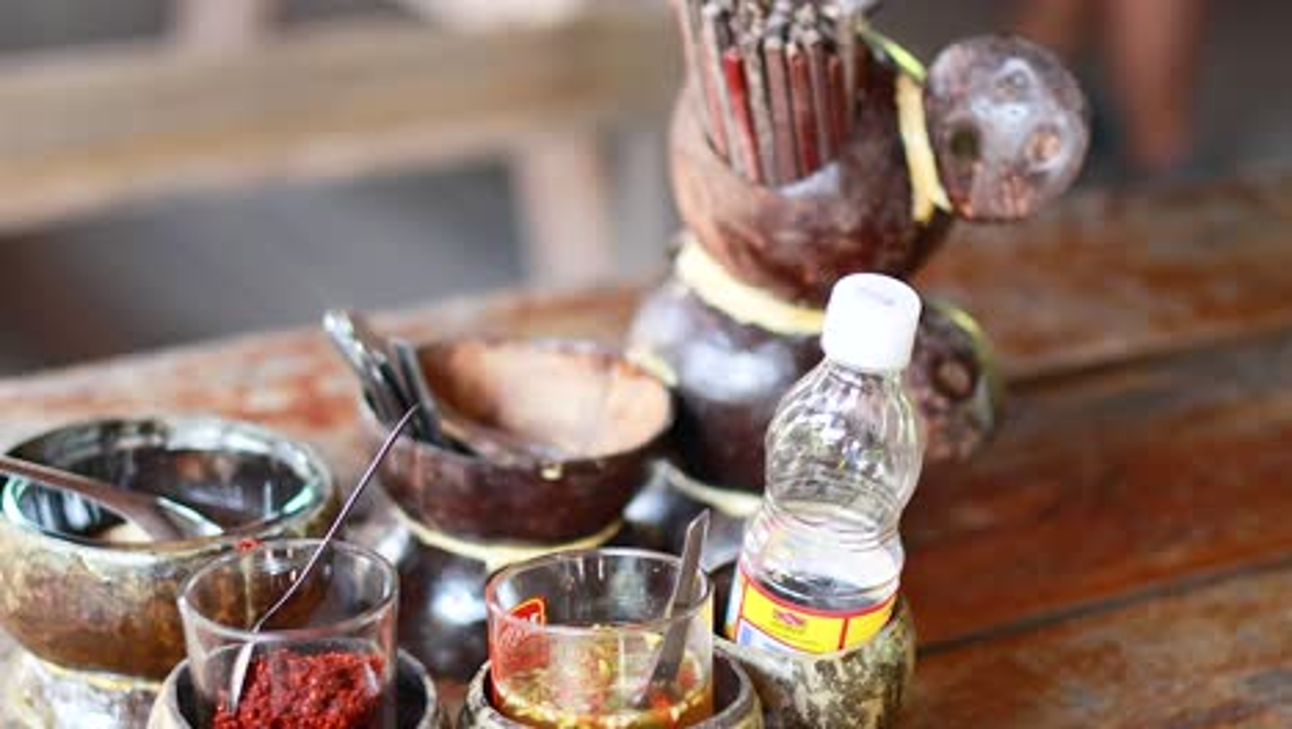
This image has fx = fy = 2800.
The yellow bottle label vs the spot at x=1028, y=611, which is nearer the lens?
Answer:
the yellow bottle label
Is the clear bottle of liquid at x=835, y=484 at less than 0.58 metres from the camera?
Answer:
no
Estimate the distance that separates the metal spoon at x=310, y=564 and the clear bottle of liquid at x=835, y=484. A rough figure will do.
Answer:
0.20 metres
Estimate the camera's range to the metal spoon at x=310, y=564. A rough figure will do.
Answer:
0.99 metres
